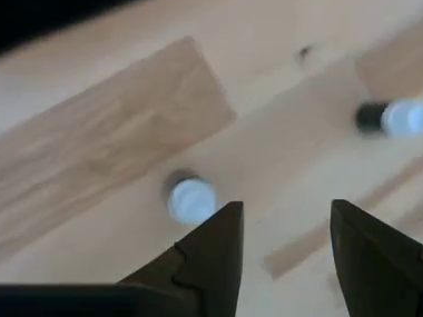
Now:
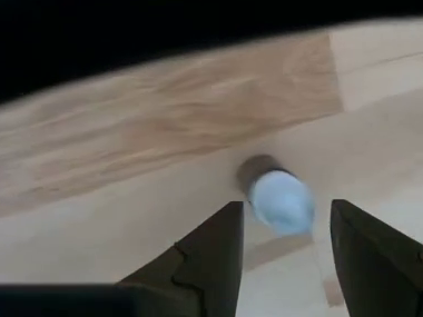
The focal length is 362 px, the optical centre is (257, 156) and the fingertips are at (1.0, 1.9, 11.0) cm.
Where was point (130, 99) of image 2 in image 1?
[62, 151]
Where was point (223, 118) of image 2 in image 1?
[141, 148]
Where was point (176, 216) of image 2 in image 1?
[121, 238]
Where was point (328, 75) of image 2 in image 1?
[216, 93]
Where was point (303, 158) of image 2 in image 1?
[215, 164]
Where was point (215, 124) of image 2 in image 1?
[136, 154]
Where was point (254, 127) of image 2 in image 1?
[167, 149]
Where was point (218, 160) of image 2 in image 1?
[144, 184]
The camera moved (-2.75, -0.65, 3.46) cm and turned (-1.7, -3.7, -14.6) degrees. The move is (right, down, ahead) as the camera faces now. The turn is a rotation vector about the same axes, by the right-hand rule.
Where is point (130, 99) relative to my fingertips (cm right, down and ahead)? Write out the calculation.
In image 1: (62, 151)
Lens distortion: small, but the parallax is too slight for a reliable depth
Depth ≈ 12.8 cm
Right of the camera = (x − centre x) × depth / focal length = (130 − 257) × 12.8 / 362 = -4.5 cm
Down from the camera = (y − centre y) × depth / focal length = (99 − 156) × 12.8 / 362 = -2.0 cm
Offset = (right, down, depth) − fingertips = (-4.5, -2.0, 12.8) − (1.0, 1.9, 11.0) = (-5.5, -3.9, 1.8) cm
Would closing now pinch that exact spot? no
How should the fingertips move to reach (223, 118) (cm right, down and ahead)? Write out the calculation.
In image 1: (141, 148)
Lens distortion: small
Without the rotation = (141, 148) rotated by (1.7, 3.7, 14.6) degrees = (173, 112)
Shift in x = 173 − 223 = -50 px
Pixels from centre = 173 − 257 = -84 px
Depth = (focal length × move right − pixels from centre × move ahead) / shift = (362 × (-2.75) − (-84) × 3.46) / (-50) = (-995.5 − (-290.64)) / (-50) = -704.86 / (-50) = 14.1 cm
Right of the camera = (x − centre x) × depth / focal length = (223 − 257) × 14.1 / 362 = -1.3 cm
Down from the camera = (y − centre y) × depth / focal length = (118 − 156) × 14.1 / 362 = -1.5 cm
Offset = (right, down, depth) − fingertips = (-1.3, -1.5, 14.1) − (1.0, 1.9, 11.0) = (-2.3, -3.4, 3.1) cm
Would closing now pinch that exact spot? no
